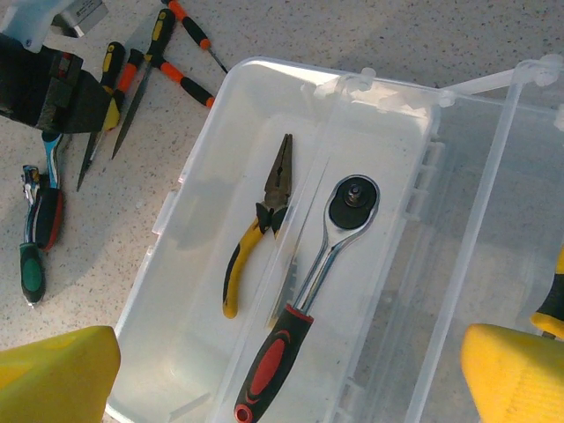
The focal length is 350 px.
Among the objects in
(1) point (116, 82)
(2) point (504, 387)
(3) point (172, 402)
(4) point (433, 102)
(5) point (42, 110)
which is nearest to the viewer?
(2) point (504, 387)

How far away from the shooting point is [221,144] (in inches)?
10.61

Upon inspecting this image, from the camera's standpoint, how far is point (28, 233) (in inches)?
13.61

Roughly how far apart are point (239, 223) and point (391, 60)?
198mm

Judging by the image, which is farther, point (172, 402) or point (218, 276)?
point (218, 276)

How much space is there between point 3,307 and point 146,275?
23.3 cm

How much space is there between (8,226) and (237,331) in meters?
0.299

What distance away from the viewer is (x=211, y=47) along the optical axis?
364 millimetres

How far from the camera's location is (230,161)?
0.289 meters

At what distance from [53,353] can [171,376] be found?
9.41 inches

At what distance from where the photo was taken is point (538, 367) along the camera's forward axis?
6.6 cm

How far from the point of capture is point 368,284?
0.861 feet

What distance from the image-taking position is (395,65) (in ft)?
0.992

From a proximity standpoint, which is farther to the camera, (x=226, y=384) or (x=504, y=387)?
(x=226, y=384)

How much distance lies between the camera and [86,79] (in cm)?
29.8

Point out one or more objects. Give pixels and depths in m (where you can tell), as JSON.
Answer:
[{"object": "clear case", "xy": [220, 106]}, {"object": "red-and-black ratchet", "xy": [306, 307], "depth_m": 0.188}]

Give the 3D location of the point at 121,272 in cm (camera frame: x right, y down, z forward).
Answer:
(-15.4, 5.5, 32.7)

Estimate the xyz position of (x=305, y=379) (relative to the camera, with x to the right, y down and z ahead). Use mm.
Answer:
(17, 124, 259)
